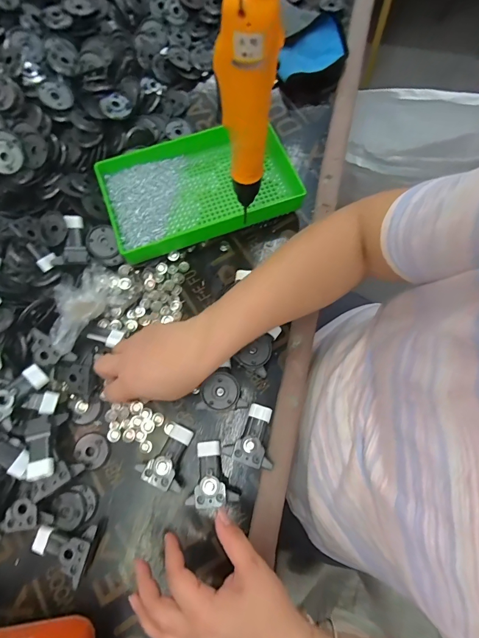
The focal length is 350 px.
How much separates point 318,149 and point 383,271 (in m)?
0.27

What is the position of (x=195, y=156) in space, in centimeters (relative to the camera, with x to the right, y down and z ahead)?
(-6.2, -23.1, 49.2)

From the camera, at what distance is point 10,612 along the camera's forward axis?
0.36 m

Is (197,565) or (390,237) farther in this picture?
(197,565)

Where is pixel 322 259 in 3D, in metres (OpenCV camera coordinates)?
(0.081, -0.058, 0.340)

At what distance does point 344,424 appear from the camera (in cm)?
36.4

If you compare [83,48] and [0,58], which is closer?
[0,58]

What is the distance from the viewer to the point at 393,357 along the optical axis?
0.32 m

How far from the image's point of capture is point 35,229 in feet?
1.40

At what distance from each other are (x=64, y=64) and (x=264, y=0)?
0.40m

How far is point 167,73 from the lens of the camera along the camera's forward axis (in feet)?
1.77

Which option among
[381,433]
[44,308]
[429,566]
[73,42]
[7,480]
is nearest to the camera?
[429,566]

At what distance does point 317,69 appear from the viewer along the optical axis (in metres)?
0.54

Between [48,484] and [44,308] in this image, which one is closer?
[48,484]

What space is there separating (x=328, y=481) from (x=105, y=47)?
65.3 cm

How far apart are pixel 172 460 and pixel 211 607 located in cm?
13.8

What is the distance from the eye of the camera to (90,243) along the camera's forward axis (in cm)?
45.3

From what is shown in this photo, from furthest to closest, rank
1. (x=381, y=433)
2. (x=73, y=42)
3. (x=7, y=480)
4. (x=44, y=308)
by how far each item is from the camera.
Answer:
(x=73, y=42), (x=44, y=308), (x=7, y=480), (x=381, y=433)

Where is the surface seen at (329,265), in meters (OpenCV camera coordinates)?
(0.089, -0.053, 0.341)

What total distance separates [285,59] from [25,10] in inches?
14.60

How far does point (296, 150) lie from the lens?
50.6 cm

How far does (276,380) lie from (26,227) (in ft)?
1.17

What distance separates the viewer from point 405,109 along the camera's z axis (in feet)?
2.37
